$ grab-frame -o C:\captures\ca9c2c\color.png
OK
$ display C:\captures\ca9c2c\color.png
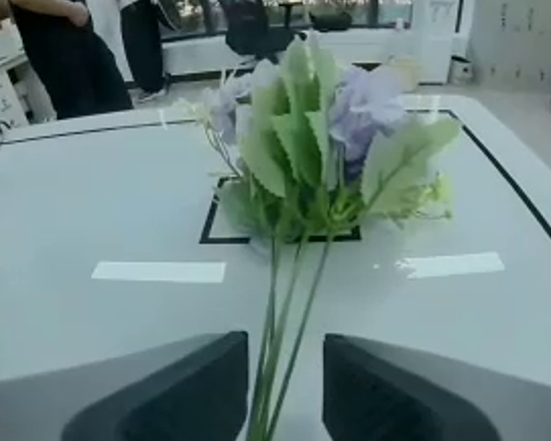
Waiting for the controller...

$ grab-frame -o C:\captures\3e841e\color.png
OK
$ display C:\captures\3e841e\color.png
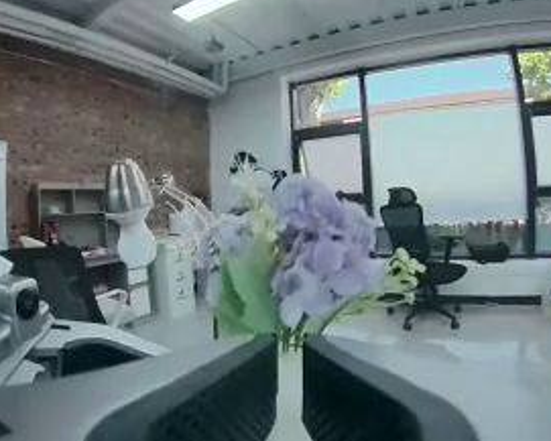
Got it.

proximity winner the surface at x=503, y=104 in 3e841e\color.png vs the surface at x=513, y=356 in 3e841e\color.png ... the surface at x=513, y=356 in 3e841e\color.png
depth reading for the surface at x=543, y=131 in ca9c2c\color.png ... 1.67 m
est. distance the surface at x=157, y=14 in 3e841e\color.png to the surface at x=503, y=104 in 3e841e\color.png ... 3.48 m
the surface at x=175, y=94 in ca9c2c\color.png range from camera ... 2.51 m
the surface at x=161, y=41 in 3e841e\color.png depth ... 2.90 m
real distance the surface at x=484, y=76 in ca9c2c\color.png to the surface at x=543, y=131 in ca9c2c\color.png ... 0.82 m
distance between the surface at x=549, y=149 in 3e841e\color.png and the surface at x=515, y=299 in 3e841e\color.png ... 1.49 m
